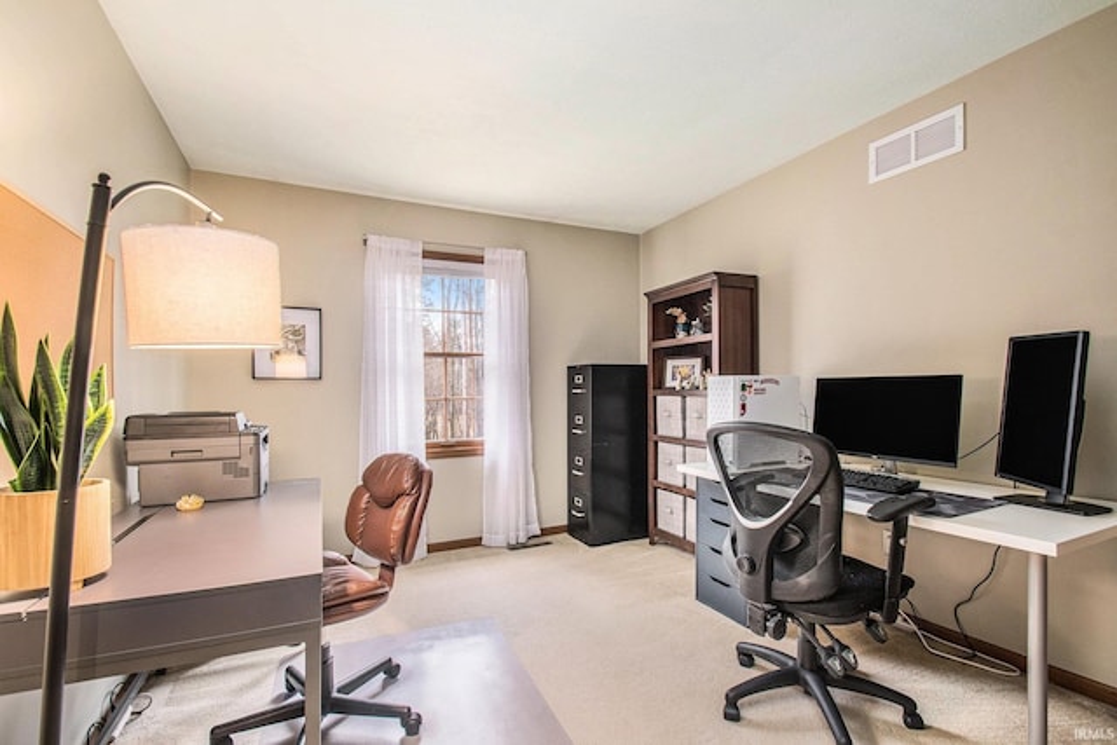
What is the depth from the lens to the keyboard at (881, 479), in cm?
218.9
